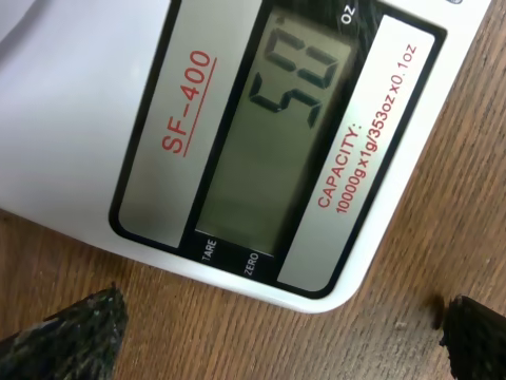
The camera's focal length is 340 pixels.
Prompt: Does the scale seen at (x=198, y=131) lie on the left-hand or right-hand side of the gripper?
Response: Left

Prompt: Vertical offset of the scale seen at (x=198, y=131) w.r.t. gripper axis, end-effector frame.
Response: Up by 5.1 cm

